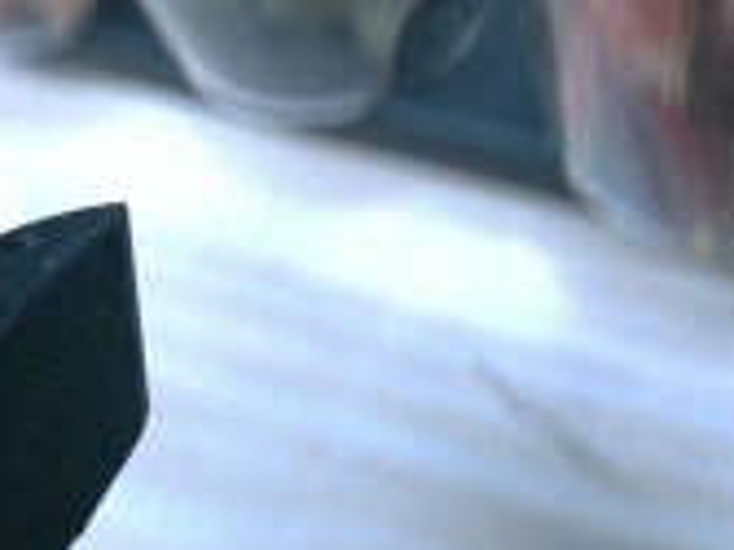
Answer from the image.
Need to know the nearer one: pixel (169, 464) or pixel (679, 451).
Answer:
pixel (679, 451)
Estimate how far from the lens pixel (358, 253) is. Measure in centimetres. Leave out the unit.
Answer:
17.2
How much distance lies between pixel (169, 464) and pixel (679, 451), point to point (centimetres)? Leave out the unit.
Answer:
8.2
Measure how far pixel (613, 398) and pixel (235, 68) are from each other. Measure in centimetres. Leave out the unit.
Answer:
7.8
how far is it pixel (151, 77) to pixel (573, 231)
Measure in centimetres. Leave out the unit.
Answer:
9.0
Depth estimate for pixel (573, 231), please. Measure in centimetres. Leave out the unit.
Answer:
16.2
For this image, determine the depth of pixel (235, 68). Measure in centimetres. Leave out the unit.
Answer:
15.1
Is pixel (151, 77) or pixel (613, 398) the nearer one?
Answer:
pixel (613, 398)
